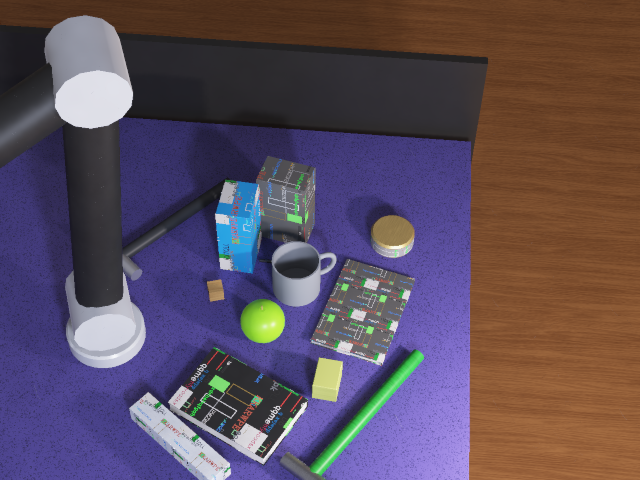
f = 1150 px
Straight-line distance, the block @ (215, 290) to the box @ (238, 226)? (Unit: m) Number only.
0.14
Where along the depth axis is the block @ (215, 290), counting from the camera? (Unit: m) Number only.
2.13
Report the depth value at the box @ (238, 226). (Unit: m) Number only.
2.08
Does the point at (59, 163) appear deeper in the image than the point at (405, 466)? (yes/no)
Yes.
